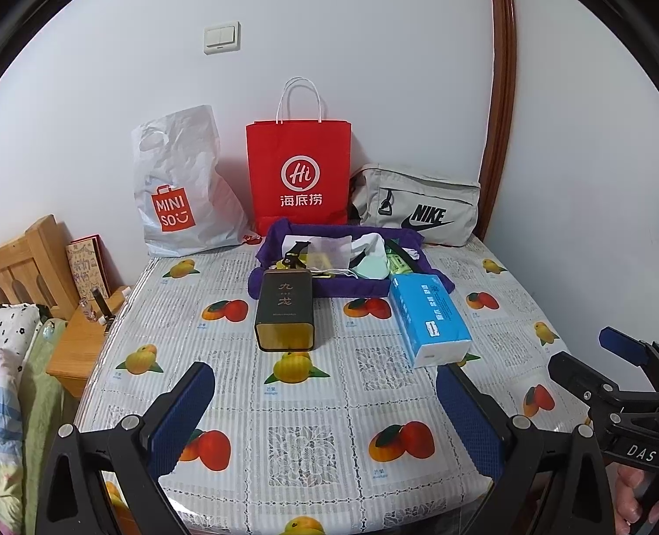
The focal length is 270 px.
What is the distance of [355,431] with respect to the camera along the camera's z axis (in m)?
0.28

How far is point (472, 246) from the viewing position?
682 mm

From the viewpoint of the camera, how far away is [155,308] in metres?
0.42

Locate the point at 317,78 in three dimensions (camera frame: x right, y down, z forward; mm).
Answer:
(-26, -474, 549)

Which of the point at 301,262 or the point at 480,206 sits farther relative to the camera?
the point at 480,206

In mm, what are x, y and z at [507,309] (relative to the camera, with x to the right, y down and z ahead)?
(369, 80, 463)

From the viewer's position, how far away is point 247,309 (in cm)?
43.6

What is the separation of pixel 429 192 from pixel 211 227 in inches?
20.22

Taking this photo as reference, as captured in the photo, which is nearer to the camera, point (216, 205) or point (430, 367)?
point (430, 367)

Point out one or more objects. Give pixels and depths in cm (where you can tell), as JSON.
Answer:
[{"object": "dark tin", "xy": [285, 308], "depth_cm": 35.8}, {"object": "grey Nike pouch", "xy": [422, 212], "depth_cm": 61.7}, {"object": "red paper bag", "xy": [302, 173], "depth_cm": 57.2}, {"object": "clear pouch", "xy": [330, 252]}, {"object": "white MINISO bag", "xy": [177, 191], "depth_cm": 44.7}, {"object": "purple fabric tray", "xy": [265, 252], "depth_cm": 52.1}]

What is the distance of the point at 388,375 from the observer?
34.3cm

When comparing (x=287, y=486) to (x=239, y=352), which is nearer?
(x=287, y=486)

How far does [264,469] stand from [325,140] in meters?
0.59

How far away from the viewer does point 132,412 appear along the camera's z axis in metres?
0.25

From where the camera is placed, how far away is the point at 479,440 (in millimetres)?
65

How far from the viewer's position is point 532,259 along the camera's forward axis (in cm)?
62.5

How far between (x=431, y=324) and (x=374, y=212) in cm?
35.6

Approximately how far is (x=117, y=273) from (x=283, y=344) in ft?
2.47
